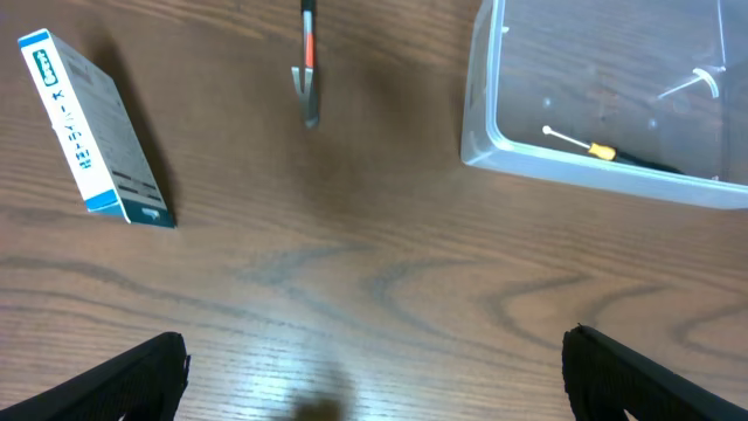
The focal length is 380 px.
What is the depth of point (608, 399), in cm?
7.5
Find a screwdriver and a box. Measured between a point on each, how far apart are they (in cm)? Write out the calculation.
Screwdriver: at (601, 150), depth: about 37.9 cm
Box: at (82, 99), depth: about 26.6 cm
Offset in the image plane: about 43.4 cm
Depth offset = 37.9 - 26.6 = 11.3 cm
Distance = sqrt(offset in the image plane^2 + depth offset^2) = sqrt(43.4^2 + 11.3^2) = 44.8 cm
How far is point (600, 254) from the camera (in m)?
0.369
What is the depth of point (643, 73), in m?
0.402
